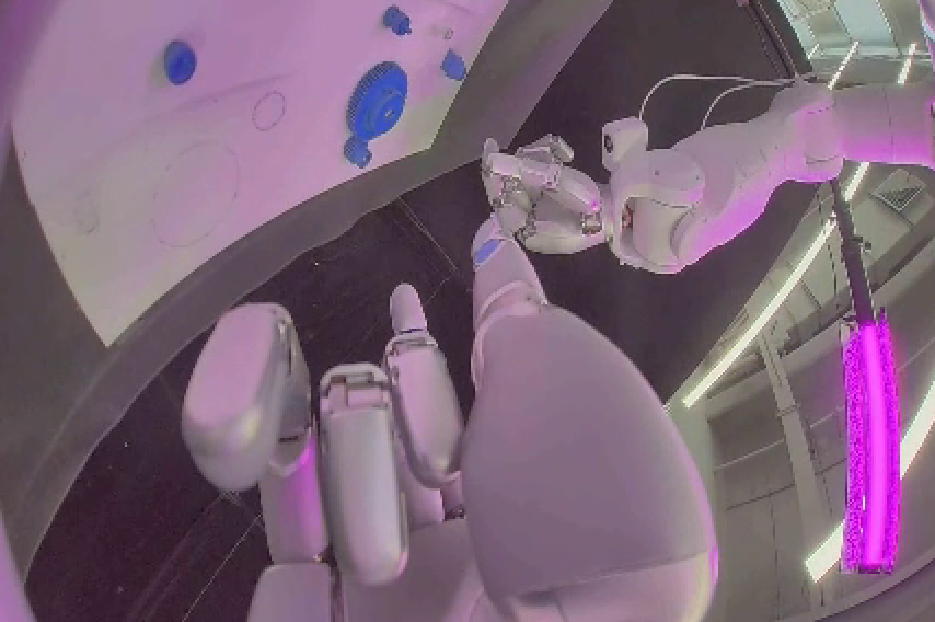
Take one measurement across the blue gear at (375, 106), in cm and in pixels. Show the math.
Real span ≈ 6.1 cm
Edges: (359, 139), (397, 63)
Span in the image = √((397 − 359)² + (139 − 63)²) = 85 px
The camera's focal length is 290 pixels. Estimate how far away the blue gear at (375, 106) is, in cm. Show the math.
Distance from the camera = focal length × real span ÷ span in the image = 290 × 6.1 ÷ 85 = 20.8 cm
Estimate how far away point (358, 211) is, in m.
0.34
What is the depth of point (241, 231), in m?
0.17
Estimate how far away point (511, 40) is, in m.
0.32
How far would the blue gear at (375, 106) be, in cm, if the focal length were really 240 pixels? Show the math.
Distance from the camera = focal length × real span ÷ span in the image = 240 × 6.1 ÷ 85 = 17.2 cm
